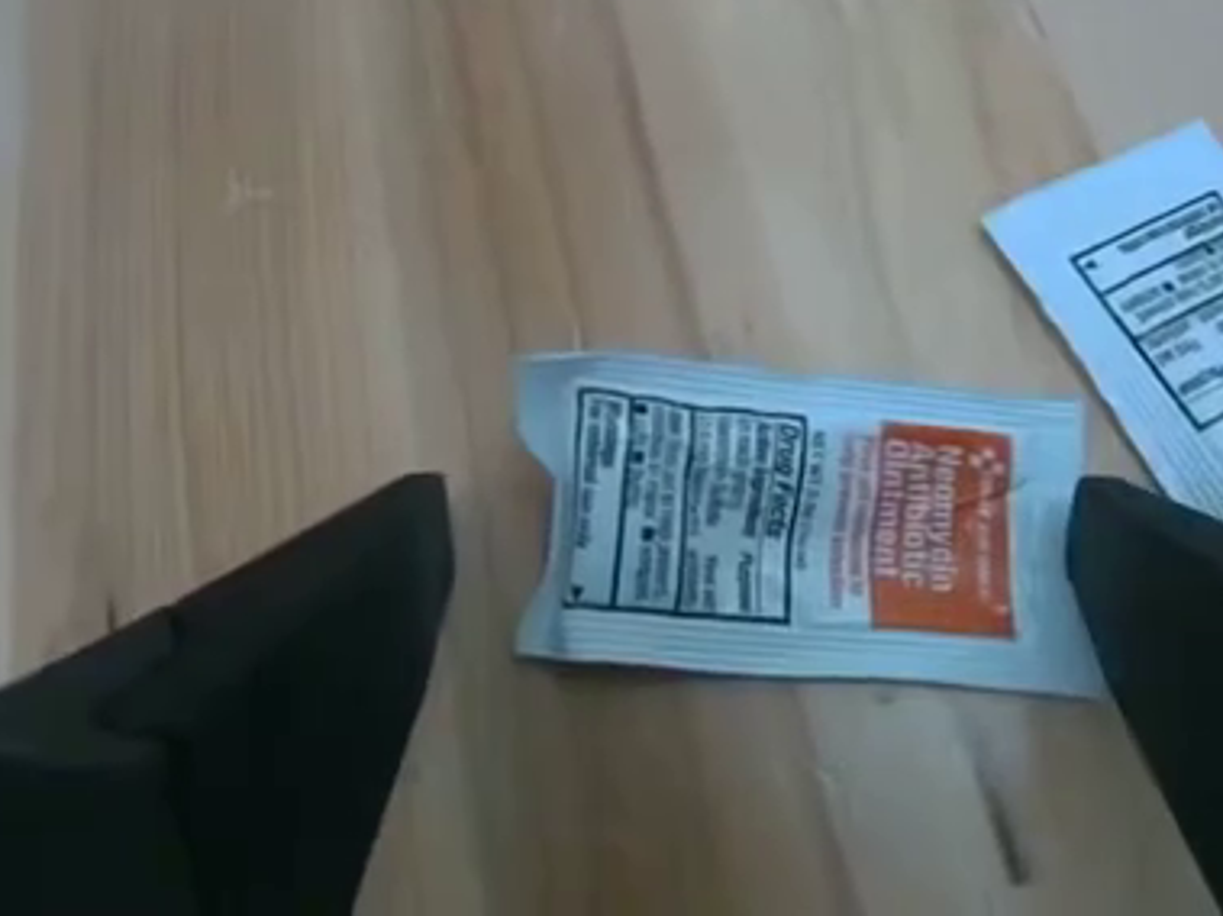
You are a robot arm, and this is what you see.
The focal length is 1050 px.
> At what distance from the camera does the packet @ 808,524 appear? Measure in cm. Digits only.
10.8
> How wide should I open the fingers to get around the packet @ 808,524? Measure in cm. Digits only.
3.0
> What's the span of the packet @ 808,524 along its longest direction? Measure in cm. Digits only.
5.3
